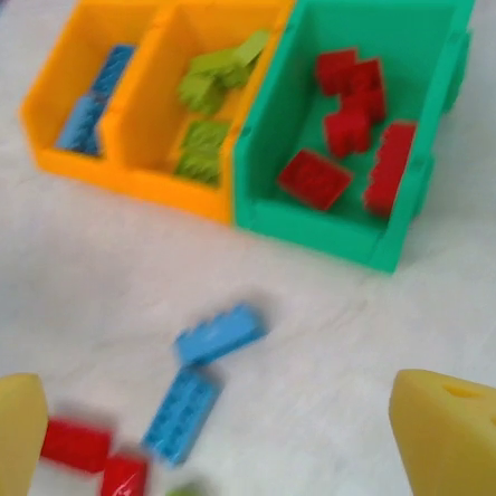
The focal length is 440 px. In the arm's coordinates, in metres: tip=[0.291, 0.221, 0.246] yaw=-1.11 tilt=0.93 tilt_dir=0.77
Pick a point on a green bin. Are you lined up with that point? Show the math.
Green bin: pixel (315, 228)
Where the gripper would land if lowered straight down: (351, 411)
Error right in the image ~ -0.003 m
Error up in the image ~ 0.116 m
Image right, in the arm's axes = (cos(yaw), sin(yaw)) = (cos(-1.11), sin(-1.11)) = (0.445, -0.896)
Image up, in the arm's axes = (-sin(yaw), cos(yaw)) = (0.896, 0.445)
Move = error right * image right + error up * image up = -0.003 * (0.445, -0.896) + 0.116 * (0.896, 0.445) = (0.103, 0.054) m
New position = tip + move = (0.291, 0.221) + (0.103, 0.054) = (0.394, 0.275) m
Length of the move = sqrt(0.103**2 + 0.054**2) = 0.116 m
Lined up (within 0.02 m)? 0.116 >= 0.02, so no
